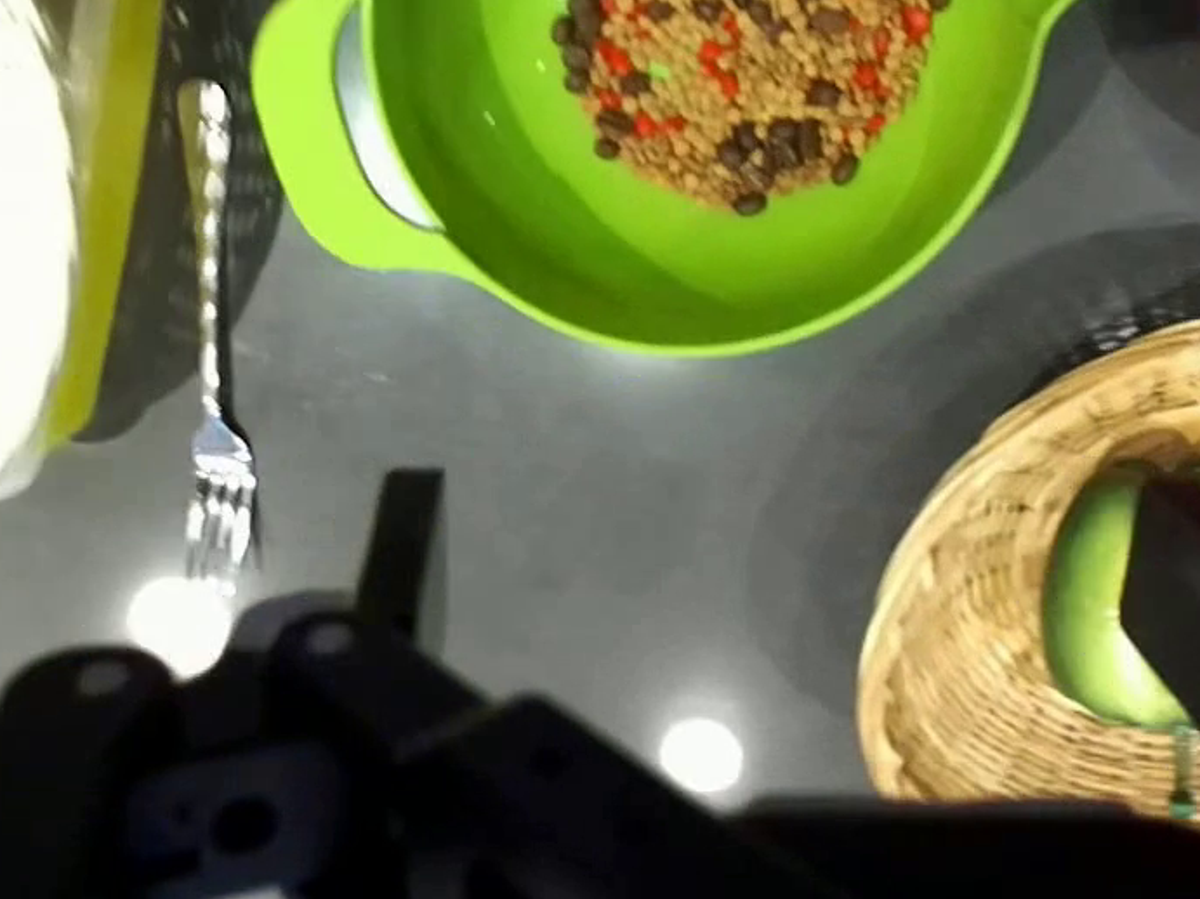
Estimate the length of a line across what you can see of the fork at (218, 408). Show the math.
Physical span ≈ 20.4 cm
Endpoints: (213, 82), (221, 587)
Apparent span = √((221 − 213)² + (587 − 82)²) = 505 px
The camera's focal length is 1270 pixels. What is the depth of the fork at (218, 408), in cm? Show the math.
Distance from the camera = focal length × physical span / apparent span = 1270 × 20.4 / 505 = 51.3 cm
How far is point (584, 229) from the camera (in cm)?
42.8
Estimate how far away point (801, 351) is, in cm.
45.4
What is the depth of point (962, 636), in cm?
45.7
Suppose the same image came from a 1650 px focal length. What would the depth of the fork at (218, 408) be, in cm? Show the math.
Distance from the camera = focal length × physical span / apparent span = 1650 × 20.4 / 505 = 66.7 cm
